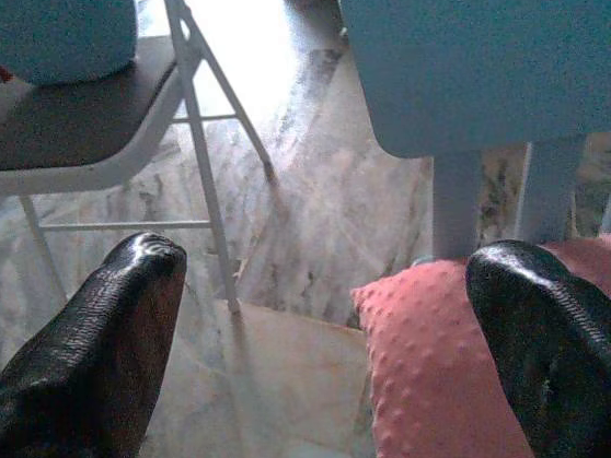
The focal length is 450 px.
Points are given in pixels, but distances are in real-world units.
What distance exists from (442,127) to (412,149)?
33mm

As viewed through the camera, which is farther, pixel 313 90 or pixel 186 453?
pixel 313 90

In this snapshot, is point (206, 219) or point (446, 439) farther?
point (206, 219)

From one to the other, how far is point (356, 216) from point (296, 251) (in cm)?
15.0

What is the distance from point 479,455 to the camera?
36.3 centimetres

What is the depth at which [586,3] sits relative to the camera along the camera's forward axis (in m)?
0.333

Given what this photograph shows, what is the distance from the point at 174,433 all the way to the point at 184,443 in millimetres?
26

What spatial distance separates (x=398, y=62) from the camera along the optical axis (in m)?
0.364

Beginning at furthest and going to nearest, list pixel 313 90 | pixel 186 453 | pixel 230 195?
pixel 313 90
pixel 230 195
pixel 186 453

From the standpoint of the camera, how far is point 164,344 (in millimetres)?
90

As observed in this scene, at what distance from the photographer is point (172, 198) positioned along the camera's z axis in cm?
107.1

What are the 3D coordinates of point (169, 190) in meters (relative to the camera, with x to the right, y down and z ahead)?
(-0.333, -0.093, 1.086)

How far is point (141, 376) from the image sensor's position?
0.075 meters

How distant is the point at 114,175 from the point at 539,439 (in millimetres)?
625

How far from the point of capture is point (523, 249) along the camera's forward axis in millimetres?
91

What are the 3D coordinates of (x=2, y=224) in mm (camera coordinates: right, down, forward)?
(-811, -12, 1176)

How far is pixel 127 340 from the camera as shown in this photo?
0.225 ft

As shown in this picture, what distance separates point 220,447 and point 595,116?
27.97 inches

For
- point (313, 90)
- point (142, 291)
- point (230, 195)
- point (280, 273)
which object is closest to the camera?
point (142, 291)

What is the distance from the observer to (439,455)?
1.211 feet

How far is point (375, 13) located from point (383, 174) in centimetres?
68.3

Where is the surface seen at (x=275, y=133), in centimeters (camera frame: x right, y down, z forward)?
(-7.7, -24.3, 114.4)

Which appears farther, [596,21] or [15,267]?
[15,267]
